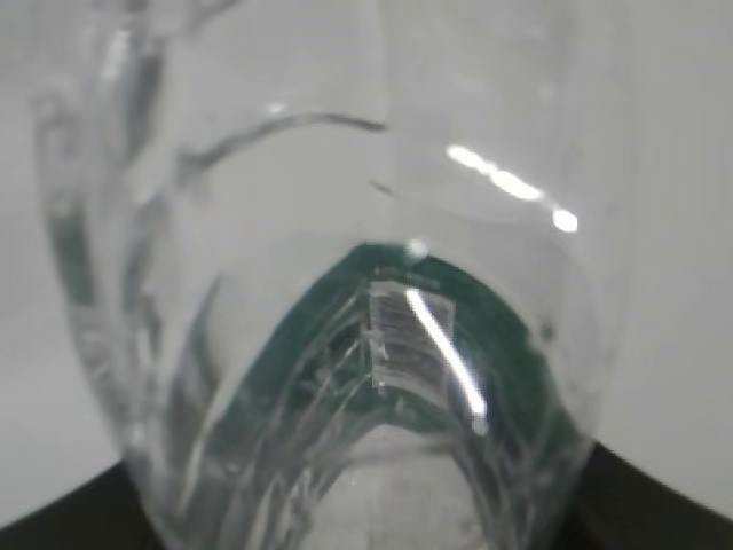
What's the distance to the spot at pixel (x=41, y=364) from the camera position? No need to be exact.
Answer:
29cm
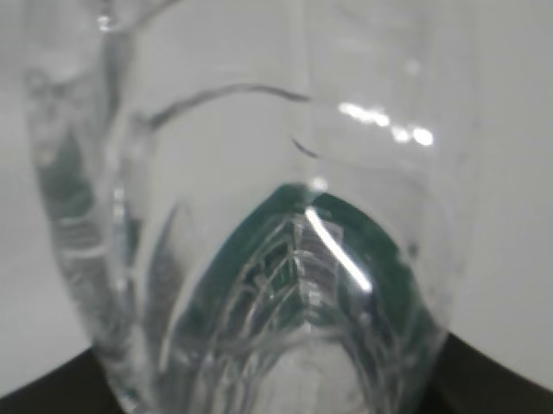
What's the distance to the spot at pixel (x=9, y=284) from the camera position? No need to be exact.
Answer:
26cm
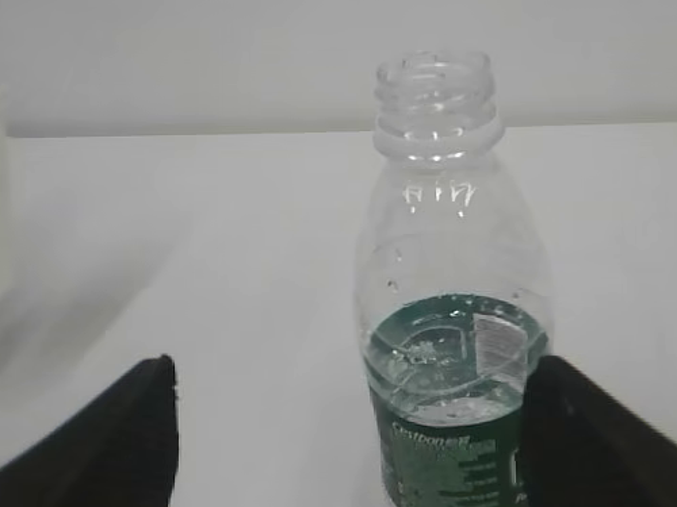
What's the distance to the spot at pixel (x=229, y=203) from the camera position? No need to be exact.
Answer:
46cm
